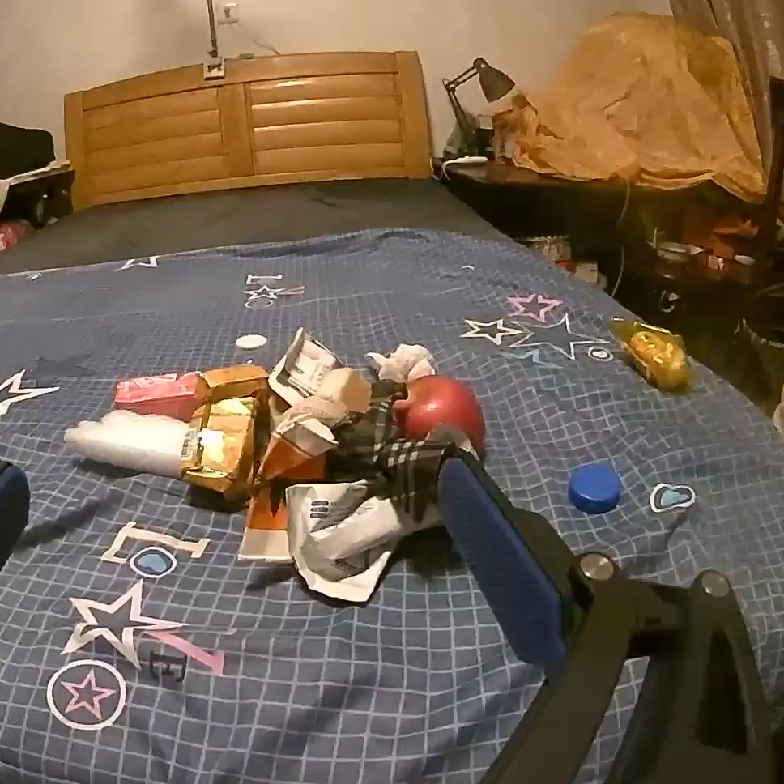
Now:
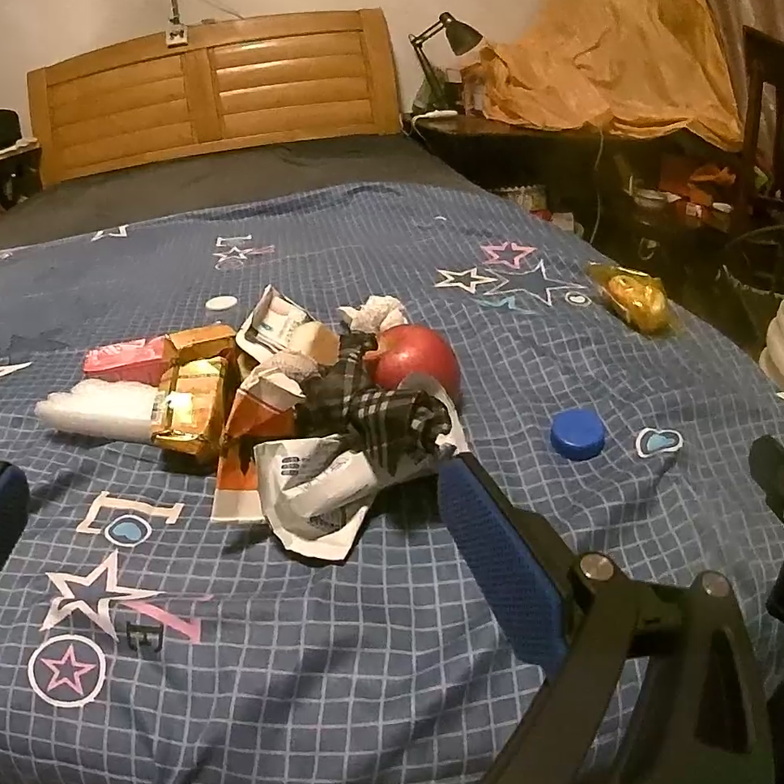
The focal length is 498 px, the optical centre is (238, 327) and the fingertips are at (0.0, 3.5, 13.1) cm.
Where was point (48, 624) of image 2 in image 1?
[69, 648]
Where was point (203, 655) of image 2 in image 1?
[224, 687]
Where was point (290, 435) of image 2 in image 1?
[321, 479]
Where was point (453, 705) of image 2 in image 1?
[463, 743]
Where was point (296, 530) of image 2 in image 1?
[321, 571]
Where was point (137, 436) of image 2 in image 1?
[166, 470]
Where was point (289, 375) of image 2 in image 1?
[321, 421]
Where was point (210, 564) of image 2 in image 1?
[234, 600]
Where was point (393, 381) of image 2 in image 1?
[421, 431]
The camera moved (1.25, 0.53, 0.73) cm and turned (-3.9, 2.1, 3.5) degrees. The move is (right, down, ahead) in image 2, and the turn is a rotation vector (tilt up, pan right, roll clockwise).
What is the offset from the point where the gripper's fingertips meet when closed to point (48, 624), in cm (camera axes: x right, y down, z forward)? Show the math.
Match in image 1: (69, 648)
Lens distortion: too large to triangulate
Estimated depth ≈ 21.2 cm
Right of the camera ≈ -9.9 cm
Down from the camera ≈ 15.5 cm
Offset = (right, down, depth) - fingertips = (-9.9, 15.5, 21.2) - (0.0, 3.5, 13.1) = (-9.9, 12.0, 8.1) cm
Is that point where the fingertips would close? no
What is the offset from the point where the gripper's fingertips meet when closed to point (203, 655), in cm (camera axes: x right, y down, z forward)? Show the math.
Match in image 1: (224, 687)
Lens distortion: too large to triangulate
Estimated depth ≈ 19.1 cm
Right of the camera ≈ -1.6 cm
Down from the camera ≈ 15.0 cm
Offset = (right, down, depth) - fingertips = (-1.6, 15.0, 19.1) - (0.0, 3.5, 13.1) = (-1.6, 11.5, 6.0) cm
Is that point where the fingertips would close? no
